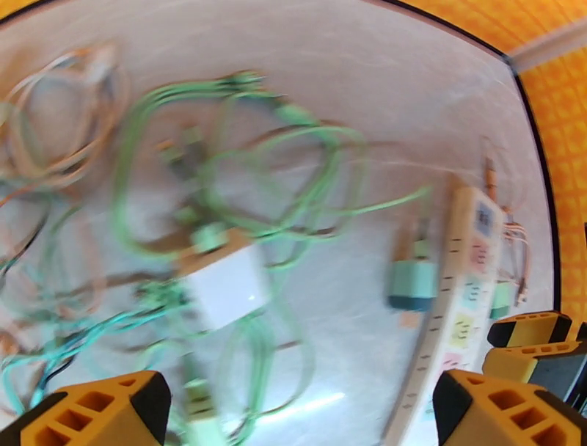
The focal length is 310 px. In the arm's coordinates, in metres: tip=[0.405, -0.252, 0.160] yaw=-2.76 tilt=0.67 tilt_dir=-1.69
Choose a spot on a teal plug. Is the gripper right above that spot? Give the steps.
Teal plug: pixel (412, 282)
Spot straight below the gripper: (234, 323)
Error right in the image ≈ 0.152 m
Error up in the image ≈ 0.024 m
Image right, in the arm's axes = (cos(yaw), sin(yaw)) = (cos(-2.76), sin(-2.76)) = (-0.928, -0.372)
Image up, in the arm's axes = (-sin(yaw), cos(yaw)) = (0.372, -0.928)
Move = error right · image right + error up · image up = 0.152 · (-0.928, -0.372) + 0.024 · (0.372, -0.928) = (-0.132, -0.079) m
Target = tip + move = (0.405, -0.252) + (-0.132, -0.079) = (0.273, -0.331) m
Length of the move = √((-0.132)² + (-0.079)²) = 0.154 m
Lined up (within 0.02 m)? 0.154 ≥ 0.02, so no
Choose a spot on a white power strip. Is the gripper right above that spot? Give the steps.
White power strip: pixel (463, 293)
Spot straight below the gripper: (234, 323)
Error right in the image ≈ 0.229 m
Error up in the image ≈ 0.008 m
Image right, in the arm's axes = (cos(yaw), sin(yaw)) = (cos(-2.76), sin(-2.76)) = (-0.928, -0.372)
Image up, in the arm's axes = (-sin(yaw), cos(yaw)) = (0.372, -0.928)
Move = error right · image right + error up · image up = 0.229 · (-0.928, -0.372) + 0.008 · (0.372, -0.928) = (-0.210, -0.093) m
Target = tip + move = (0.405, -0.252) + (-0.210, -0.093) = (0.195, -0.345) m
Length of the move = √((-0.210)² + (-0.093)²) = 0.230 m
Lined up (within 0.02 m)? 0.230 ≥ 0.02, so no
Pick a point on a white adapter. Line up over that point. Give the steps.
White adapter: pixel (224, 287)
Spot straight below the gripper: (234, 323)
Error right in the image ≈ -0.009 m
Error up in the image ≈ 0.025 m
Image right, in the arm's axes = (cos(yaw), sin(yaw)) = (cos(-2.76), sin(-2.76)) = (-0.928, -0.372)
Image up, in the arm's axes = (-sin(yaw), cos(yaw)) = (0.372, -0.928)
Move = error right · image right + error up · image up = -0.009 · (-0.928, -0.372) + 0.025 · (0.372, -0.928) = (0.018, -0.020) m
Target = tip + move = (0.405, -0.252) + (0.018, -0.020) = (0.423, -0.272) m
Length of the move = √(0.018² + (-0.020)²) = 0.027 m
Already lined up (within 0.02 m)? 0.027 ≥ 0.02, so no
